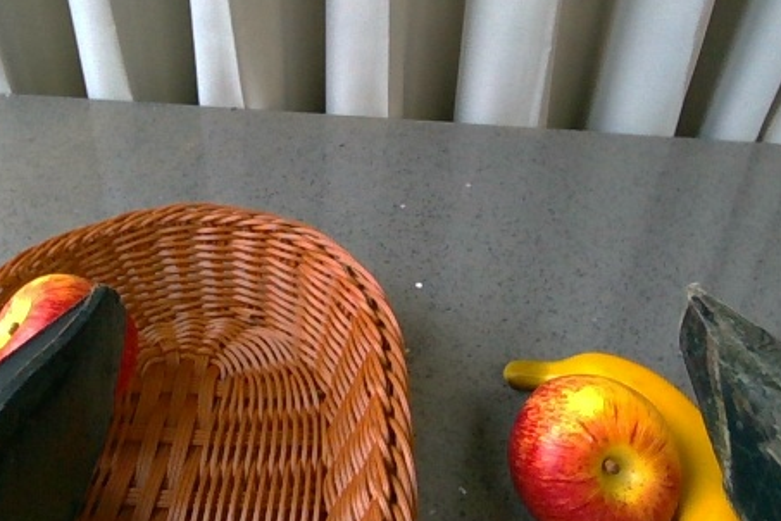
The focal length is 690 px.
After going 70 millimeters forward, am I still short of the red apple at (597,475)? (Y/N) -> Y
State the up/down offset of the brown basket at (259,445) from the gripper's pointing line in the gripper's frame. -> Down 226 millimeters
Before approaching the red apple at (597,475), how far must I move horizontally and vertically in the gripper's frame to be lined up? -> Right 104 millimeters, down 191 millimeters
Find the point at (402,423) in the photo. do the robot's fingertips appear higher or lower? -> Higher
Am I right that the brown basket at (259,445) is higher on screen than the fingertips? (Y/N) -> N
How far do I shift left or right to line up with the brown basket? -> Left 46 millimeters
